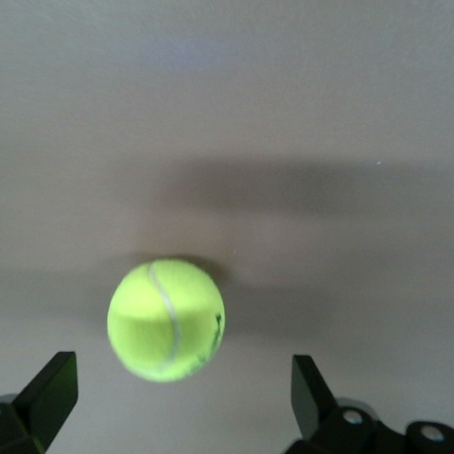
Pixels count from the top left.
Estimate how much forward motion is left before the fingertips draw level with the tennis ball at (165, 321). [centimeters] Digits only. 0.6
